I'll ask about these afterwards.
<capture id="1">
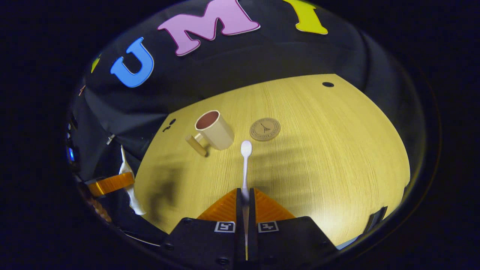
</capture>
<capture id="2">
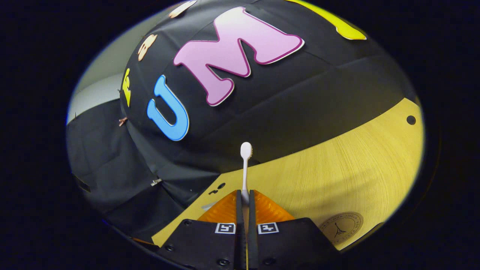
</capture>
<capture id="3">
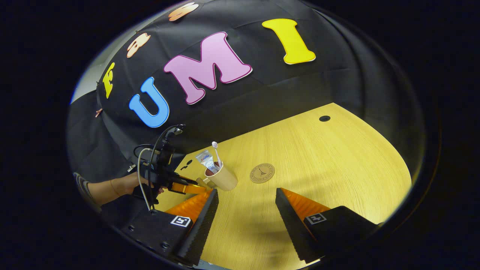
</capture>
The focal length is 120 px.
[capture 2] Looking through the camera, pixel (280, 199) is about 26.2 centimetres away.
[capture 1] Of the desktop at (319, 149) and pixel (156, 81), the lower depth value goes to the desktop at (319, 149).
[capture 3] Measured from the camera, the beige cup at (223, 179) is 36.7 centimetres away.
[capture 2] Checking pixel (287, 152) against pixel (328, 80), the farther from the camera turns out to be pixel (287, 152).
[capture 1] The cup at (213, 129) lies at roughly 29.0 centimetres from the camera.
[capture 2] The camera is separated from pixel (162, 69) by 36.1 centimetres.
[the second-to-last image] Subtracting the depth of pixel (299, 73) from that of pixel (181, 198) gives 60.8 centimetres.
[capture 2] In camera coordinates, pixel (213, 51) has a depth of 27.1 centimetres.
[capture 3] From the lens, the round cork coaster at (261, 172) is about 37.9 centimetres away.
